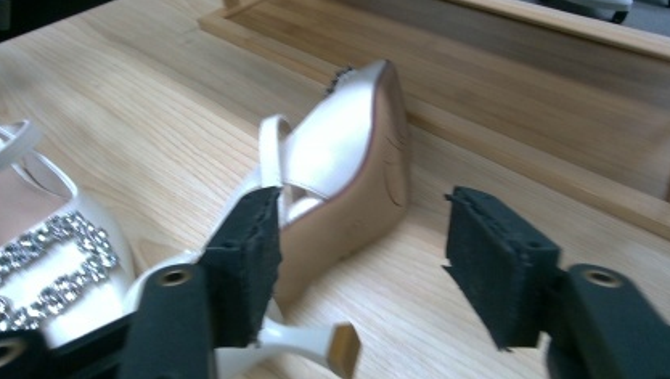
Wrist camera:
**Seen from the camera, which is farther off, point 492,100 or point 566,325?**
point 492,100

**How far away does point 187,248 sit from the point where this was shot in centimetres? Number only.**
21.4

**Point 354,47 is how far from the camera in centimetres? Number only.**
34.6

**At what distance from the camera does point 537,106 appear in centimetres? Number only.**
28.0

